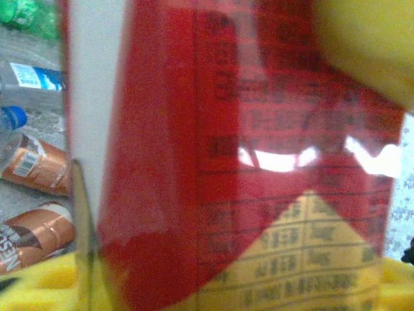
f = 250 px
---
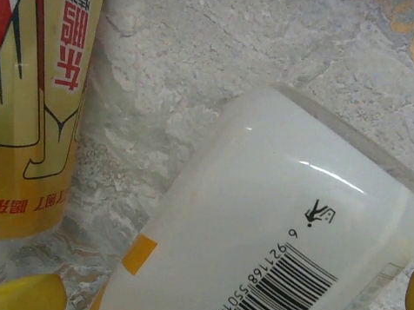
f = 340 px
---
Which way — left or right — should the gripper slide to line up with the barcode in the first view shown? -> Left
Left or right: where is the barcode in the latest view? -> Right
